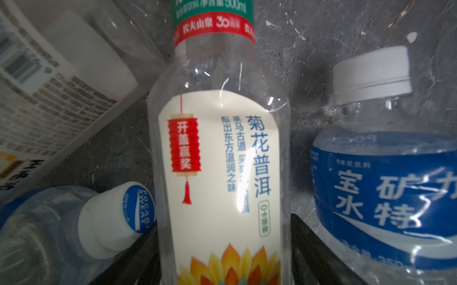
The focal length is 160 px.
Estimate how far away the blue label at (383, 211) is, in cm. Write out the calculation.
Real span ≈ 4.5 cm
Edge pixels: (382, 262), (385, 155)
Span in the image = √((385 - 382)² + (262 - 155)²) = 107 px
Depth = focal length × real span / span in the image = 160 × 4.5 / 107 = 6.7 cm
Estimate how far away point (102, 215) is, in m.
0.073
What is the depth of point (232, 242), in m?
0.058
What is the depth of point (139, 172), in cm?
11.8
